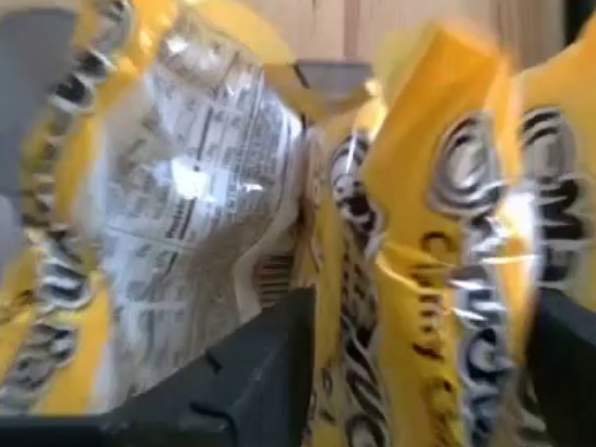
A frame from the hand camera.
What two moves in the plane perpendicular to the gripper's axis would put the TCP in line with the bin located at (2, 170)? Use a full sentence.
Along its own axes, the gripper should go toward the bin located at (2, 170) by 5.5 inches left and 0.3 inches up.

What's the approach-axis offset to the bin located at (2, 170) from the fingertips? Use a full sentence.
In the gripper's forward direction, the gap from the tips to the bin located at (2, 170) measures 3.1 inches.

